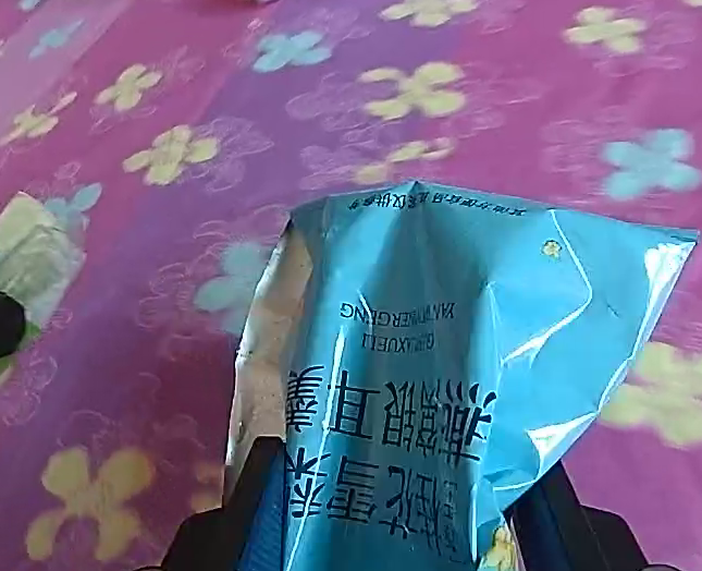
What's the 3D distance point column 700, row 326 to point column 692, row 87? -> ~0.120 m
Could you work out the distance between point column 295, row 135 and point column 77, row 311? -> Roughly 0.114 m in a straight line.
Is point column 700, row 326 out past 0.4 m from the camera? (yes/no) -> no
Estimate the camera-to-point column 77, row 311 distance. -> Close to 0.244 m.
